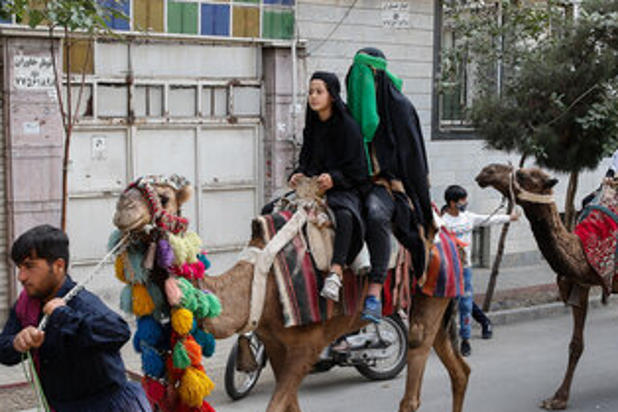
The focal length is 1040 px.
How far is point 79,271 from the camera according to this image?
12.7m

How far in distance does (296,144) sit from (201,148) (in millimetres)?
1349

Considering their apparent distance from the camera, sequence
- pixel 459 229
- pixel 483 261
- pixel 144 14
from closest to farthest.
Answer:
1. pixel 459 229
2. pixel 144 14
3. pixel 483 261

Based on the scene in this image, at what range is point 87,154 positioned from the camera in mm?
12674

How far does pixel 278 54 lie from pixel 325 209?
8.18m

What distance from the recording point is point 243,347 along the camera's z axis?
25.4 ft

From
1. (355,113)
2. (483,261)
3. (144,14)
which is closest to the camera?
(355,113)

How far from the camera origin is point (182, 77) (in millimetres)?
13429

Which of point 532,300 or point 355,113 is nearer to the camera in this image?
point 355,113

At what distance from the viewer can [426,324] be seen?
7225mm

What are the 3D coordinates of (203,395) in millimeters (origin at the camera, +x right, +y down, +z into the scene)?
(-538, 966, 5254)

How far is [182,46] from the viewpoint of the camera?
13403 mm

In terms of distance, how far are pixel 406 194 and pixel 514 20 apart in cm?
777

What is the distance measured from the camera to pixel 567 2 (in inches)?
545

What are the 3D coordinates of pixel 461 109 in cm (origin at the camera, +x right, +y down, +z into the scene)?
(234, -147, 1599)

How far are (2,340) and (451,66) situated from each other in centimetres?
1047

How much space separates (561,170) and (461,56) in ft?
6.65

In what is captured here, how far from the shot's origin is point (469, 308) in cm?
1112

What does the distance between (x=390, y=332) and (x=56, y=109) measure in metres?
4.98

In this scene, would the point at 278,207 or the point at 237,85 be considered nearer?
the point at 278,207

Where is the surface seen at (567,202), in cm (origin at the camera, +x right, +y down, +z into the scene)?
(367, -5, 1468)

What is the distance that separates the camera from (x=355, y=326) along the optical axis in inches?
266

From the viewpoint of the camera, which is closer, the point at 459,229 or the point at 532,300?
the point at 459,229
